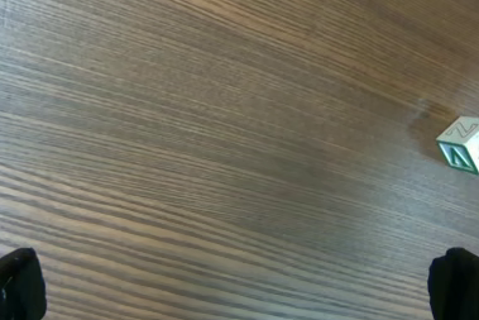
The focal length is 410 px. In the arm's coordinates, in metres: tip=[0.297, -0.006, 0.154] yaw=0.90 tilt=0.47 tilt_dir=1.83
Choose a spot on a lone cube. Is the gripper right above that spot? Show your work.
Lone cube: at (472, 144)
Where the gripper would land: (162, 156)
Error right in the picture ≈ 0.213 m
Error up in the picture ≈ 0.005 m
Picture right, in the arm's axes = (cos(yaw), sin(yaw)) = (cos(0.90), sin(0.90)) = (0.622, 0.783)
Picture up, in the arm's axes = (-sin(yaw), cos(yaw)) = (-0.783, 0.622)
Move = error right · picture right + error up · picture up = 0.213 · (0.622, 0.783) + 0.005 · (-0.783, 0.622) = (0.129, 0.170) m
New position = tip + move = (0.297, -0.006) + (0.129, 0.170) = (0.426, 0.164) m
Distance to move = √(0.129² + 0.170²) = 0.213 m
Lined up (within 0.02 m)? 0.213 ≥ 0.02, so no
